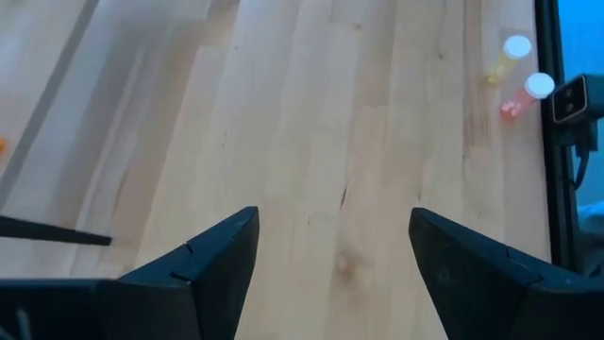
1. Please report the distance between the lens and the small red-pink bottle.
approx. 32.8 centimeters
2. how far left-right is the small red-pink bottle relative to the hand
right: 24.3 centimeters
